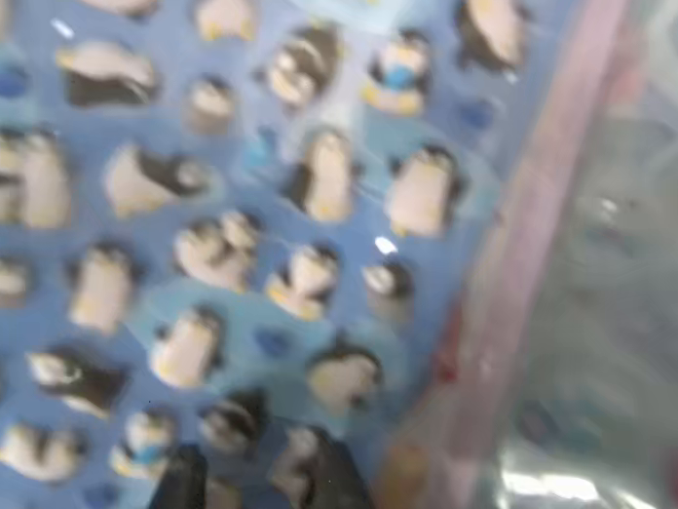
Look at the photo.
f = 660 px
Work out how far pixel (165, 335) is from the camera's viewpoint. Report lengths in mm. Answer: 110 mm
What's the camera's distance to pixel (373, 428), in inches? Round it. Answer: 5 in
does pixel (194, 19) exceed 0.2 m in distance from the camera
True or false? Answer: false
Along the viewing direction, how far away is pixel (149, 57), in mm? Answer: 92 mm
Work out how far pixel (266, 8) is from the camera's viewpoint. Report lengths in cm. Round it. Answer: 9 cm
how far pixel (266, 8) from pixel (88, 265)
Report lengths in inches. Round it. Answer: 2 in
